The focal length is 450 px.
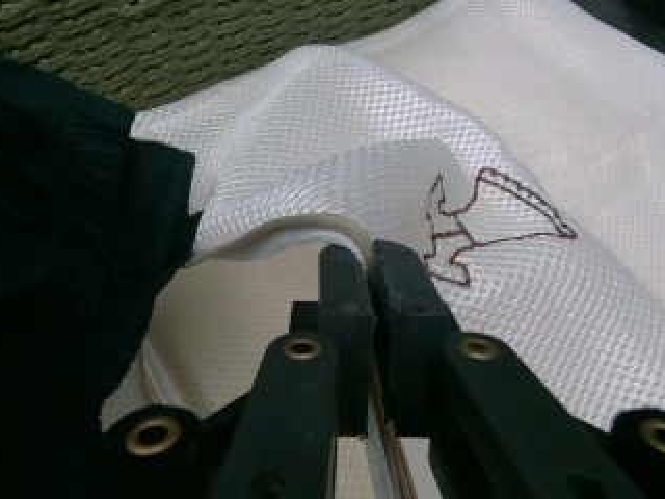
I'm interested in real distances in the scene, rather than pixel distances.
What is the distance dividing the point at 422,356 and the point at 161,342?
184 millimetres

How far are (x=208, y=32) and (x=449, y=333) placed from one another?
0.794 ft

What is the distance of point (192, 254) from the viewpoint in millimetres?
146

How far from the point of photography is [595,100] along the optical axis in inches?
11.98

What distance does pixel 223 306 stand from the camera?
0.781 ft

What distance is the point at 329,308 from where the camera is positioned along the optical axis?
0.080 metres

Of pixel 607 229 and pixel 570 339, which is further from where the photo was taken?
pixel 607 229

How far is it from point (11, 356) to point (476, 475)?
0.093 m

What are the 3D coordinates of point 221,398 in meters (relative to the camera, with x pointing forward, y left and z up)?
(0.215, 0.053, -0.071)

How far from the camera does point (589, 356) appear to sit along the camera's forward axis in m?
0.175

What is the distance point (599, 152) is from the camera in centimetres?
28.2

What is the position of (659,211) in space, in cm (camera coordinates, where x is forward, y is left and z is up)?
(26.1, -18.8, 2.2)

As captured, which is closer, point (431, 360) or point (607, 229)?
point (431, 360)

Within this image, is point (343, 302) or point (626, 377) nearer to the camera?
point (343, 302)

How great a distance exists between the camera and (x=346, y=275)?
0.095 metres

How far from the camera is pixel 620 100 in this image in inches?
11.98

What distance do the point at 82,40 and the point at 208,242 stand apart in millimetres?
152
